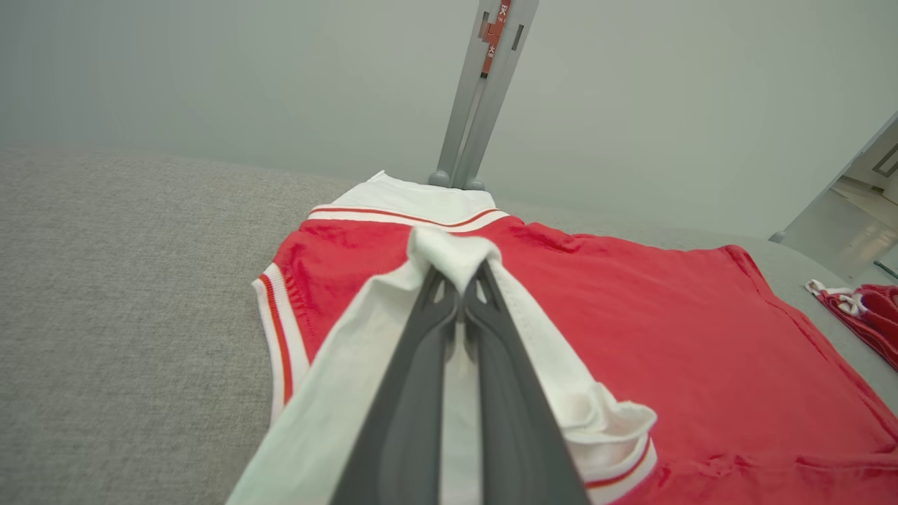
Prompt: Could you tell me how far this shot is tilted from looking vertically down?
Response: About 52°

